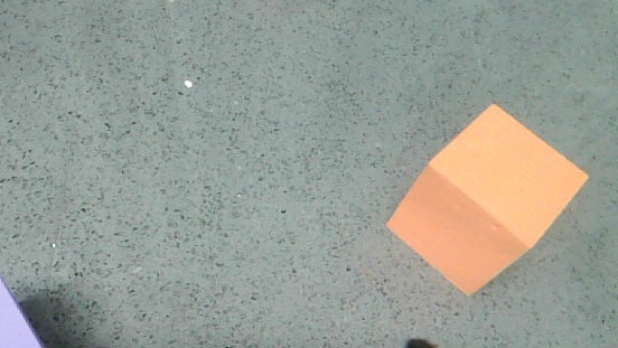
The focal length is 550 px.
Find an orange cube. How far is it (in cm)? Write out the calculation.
Location: (489, 195)
Opposite edges: (432, 265), (537, 135)
Apparent size = √((537 − 432)² + (265 − 135)²) = 167 px
Physical size ≈ 8.4 cm
Distance from the camera = focal length × physical size ÷ apparent size = 550 × 8.4 ÷ 167 = 27.7 cm
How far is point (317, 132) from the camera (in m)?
0.341
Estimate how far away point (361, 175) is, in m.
0.331
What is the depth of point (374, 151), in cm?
34.0
